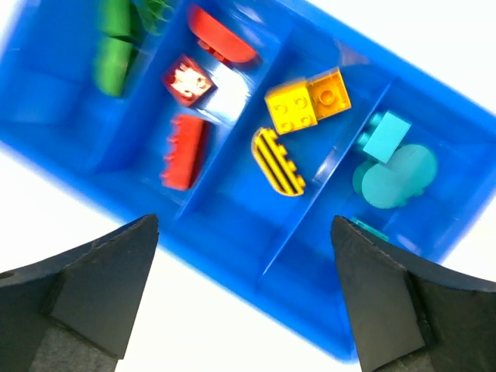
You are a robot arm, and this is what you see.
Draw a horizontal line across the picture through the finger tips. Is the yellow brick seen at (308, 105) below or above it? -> above
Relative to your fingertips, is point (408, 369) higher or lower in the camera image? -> lower
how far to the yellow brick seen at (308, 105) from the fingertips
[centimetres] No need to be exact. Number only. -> 13
